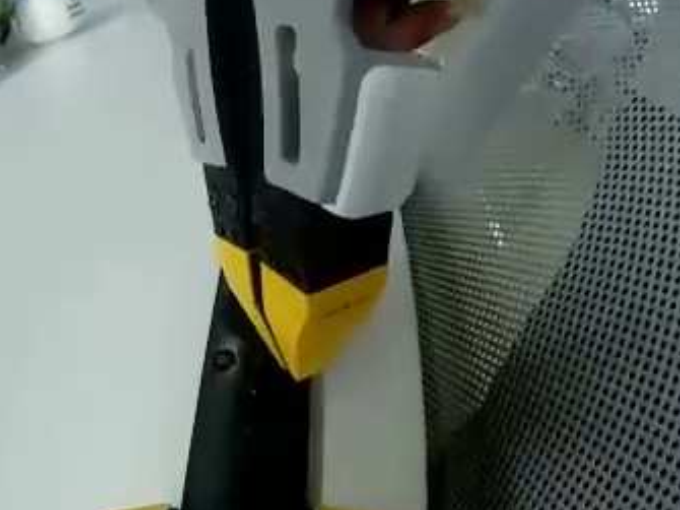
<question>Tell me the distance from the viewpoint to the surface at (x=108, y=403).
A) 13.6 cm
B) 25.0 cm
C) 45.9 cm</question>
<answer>A</answer>
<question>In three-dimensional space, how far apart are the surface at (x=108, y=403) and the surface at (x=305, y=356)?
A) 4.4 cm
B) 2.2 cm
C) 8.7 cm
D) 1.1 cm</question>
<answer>C</answer>
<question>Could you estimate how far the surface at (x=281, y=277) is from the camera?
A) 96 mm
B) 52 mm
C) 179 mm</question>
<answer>A</answer>
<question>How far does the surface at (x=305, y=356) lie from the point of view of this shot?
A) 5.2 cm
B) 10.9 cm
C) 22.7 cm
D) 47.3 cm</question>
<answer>B</answer>
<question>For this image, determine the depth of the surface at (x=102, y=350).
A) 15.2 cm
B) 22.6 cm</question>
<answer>A</answer>
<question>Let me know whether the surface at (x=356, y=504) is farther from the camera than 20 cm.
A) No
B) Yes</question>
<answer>A</answer>
